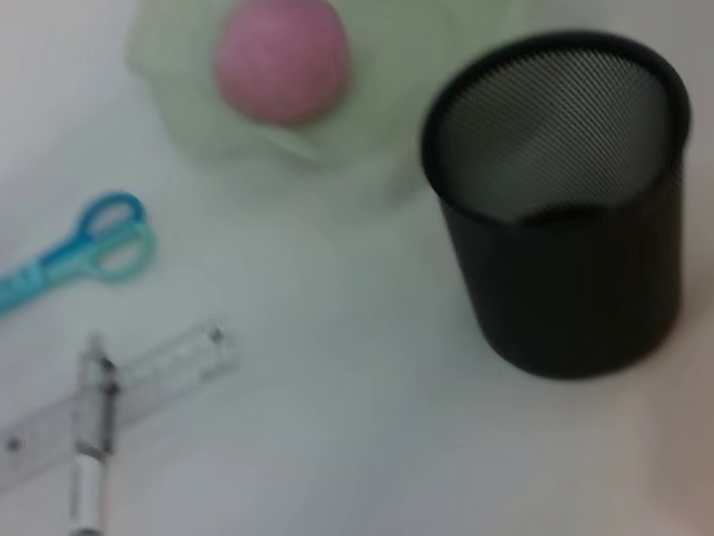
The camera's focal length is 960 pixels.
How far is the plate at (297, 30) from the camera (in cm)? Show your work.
Real span ~ 19.0 cm
Edges: (129, 30), (525, 30)
Span in the image = 525 - 129 = 396 px
Distance = focal length * real span / span in the image = 960 * 19.0 / 396 = 46.1 cm
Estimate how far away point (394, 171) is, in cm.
44.4
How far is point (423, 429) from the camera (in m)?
0.367
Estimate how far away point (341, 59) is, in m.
0.455
